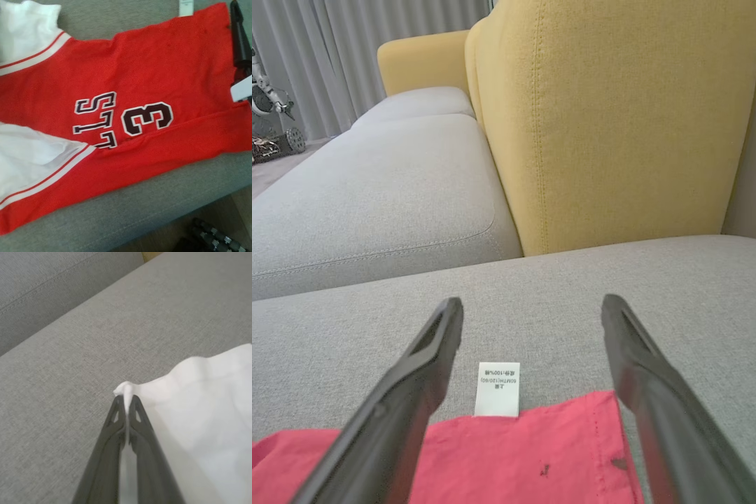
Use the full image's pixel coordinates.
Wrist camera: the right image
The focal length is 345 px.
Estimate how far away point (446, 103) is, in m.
1.66
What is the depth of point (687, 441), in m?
0.06
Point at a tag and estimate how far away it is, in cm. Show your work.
Location: (498, 388)
Opposite edges: (477, 388), (519, 389)
Apparent size = sqrt((519 - 477)**2 + (389 - 388)**2) = 42 px
Real size ~ 2.8 cm
Distance = focal length * real size / apparent size = 345 * 2.8 / 42 = 23.0 cm
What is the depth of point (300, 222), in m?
0.56
